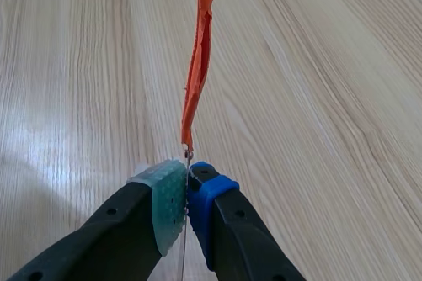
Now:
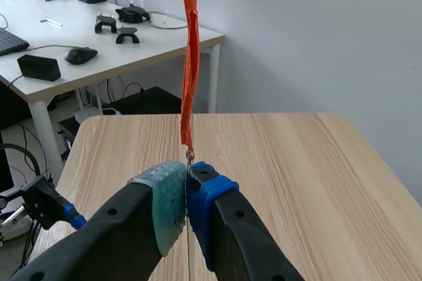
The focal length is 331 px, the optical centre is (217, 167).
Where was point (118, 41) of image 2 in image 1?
out of view
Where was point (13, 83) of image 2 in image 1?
out of view
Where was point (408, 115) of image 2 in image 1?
out of view
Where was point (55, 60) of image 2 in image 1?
out of view
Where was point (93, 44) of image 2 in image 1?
out of view
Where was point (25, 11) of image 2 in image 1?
out of view
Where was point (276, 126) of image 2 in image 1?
out of view
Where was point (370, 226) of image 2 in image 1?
[406, 36]
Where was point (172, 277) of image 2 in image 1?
[137, 153]
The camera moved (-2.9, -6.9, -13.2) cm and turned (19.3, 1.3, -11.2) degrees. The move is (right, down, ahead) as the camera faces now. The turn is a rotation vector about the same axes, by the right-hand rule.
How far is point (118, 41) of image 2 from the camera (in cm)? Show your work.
Match in image 1: out of view, so can't triangulate
Estimated depth ≈ 111.4 cm
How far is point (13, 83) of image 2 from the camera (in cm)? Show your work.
Match in image 1: out of view, so can't triangulate
Estimated depth ≈ 85.9 cm
